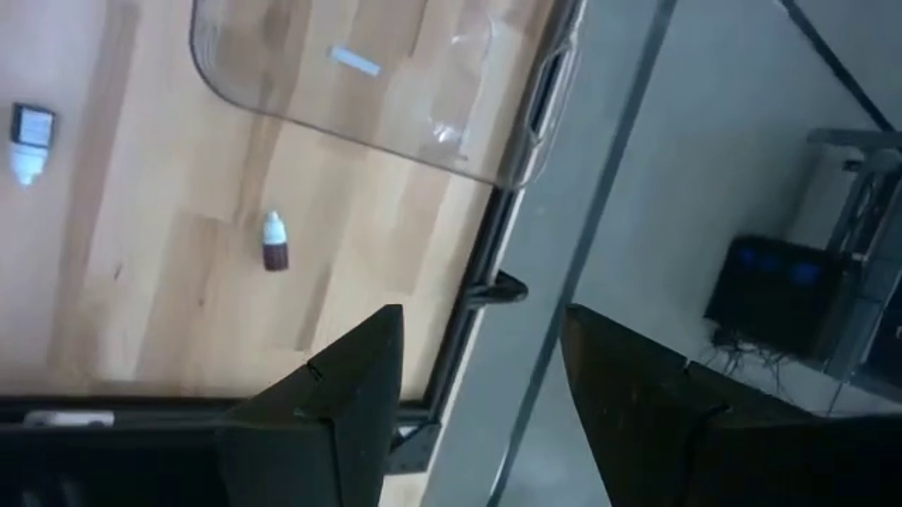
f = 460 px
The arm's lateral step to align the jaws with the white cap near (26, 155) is 26.9 cm to the left.
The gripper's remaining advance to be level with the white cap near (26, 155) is 18.3 cm.
